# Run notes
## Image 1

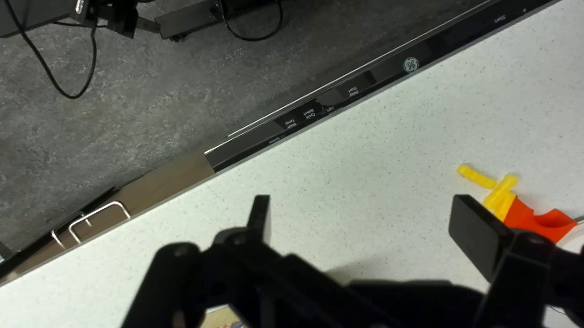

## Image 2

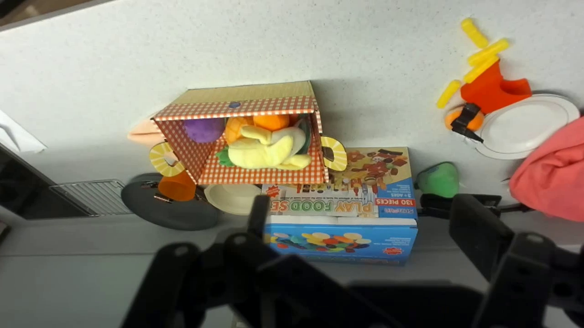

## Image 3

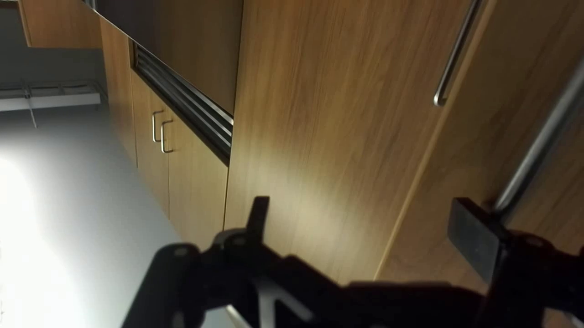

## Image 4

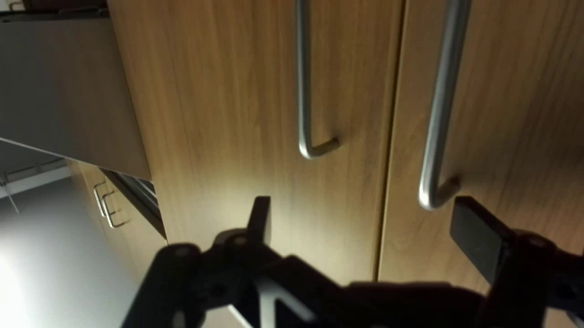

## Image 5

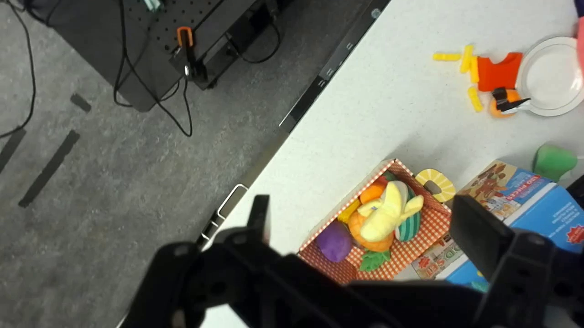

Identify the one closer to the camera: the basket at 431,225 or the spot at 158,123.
The basket at 431,225
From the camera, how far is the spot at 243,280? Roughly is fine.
5 inches
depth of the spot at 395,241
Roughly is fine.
27 inches
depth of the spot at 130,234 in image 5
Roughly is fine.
67 inches
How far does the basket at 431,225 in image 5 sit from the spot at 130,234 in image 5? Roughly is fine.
60 inches
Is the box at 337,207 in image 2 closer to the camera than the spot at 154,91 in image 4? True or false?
False
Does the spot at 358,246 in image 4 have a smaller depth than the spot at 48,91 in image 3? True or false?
True
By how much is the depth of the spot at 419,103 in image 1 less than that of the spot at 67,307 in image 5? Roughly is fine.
56 inches
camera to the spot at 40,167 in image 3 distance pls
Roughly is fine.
66 inches
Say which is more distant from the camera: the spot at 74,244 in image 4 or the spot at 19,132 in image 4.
The spot at 74,244 in image 4
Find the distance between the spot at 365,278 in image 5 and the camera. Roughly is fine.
28 inches
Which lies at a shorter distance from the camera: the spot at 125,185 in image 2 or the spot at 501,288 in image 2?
The spot at 501,288 in image 2
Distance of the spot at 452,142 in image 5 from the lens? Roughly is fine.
28 inches
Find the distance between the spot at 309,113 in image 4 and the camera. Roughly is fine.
7 inches
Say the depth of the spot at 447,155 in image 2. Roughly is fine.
26 inches
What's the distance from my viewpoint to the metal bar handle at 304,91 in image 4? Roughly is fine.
7 inches
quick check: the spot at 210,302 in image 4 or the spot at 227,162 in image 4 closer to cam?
The spot at 210,302 in image 4
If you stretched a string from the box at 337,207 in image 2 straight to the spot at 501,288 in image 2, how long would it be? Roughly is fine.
20 inches
